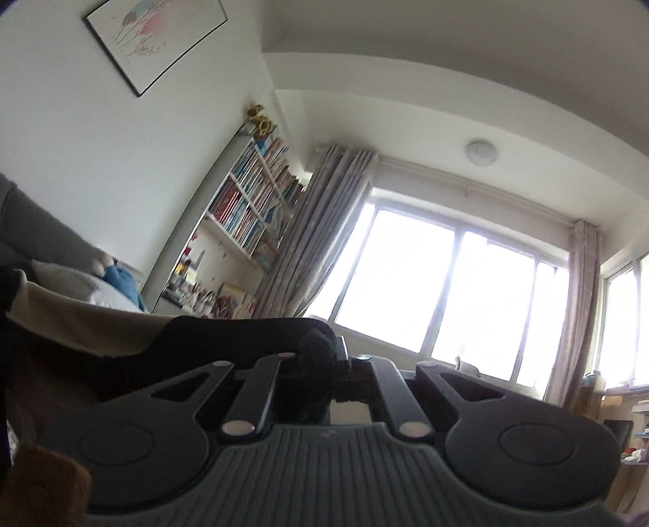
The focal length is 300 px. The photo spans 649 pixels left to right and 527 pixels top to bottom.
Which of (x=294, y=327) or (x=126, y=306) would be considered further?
(x=126, y=306)

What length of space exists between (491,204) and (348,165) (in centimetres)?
131.7

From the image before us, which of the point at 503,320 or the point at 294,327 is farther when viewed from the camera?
the point at 503,320

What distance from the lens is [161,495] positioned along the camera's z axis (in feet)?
0.111

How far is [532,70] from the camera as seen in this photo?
1136 mm

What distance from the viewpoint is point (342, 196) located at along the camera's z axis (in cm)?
246.4

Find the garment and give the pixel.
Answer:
(227, 340)

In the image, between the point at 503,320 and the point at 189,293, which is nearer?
the point at 189,293

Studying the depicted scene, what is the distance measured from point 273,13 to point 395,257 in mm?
2114

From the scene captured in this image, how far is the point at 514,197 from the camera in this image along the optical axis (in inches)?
87.50

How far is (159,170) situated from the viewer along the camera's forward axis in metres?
1.271

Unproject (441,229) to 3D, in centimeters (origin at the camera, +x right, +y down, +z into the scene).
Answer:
(99.9, -34.1, 248.1)

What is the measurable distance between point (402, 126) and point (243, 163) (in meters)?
1.286

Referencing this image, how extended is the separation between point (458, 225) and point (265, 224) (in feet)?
5.341

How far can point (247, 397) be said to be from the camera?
0.227ft

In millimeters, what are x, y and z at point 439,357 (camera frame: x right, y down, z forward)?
(863, 675, 2109)

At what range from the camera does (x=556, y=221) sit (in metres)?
2.103

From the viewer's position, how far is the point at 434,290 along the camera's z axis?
2.312 meters
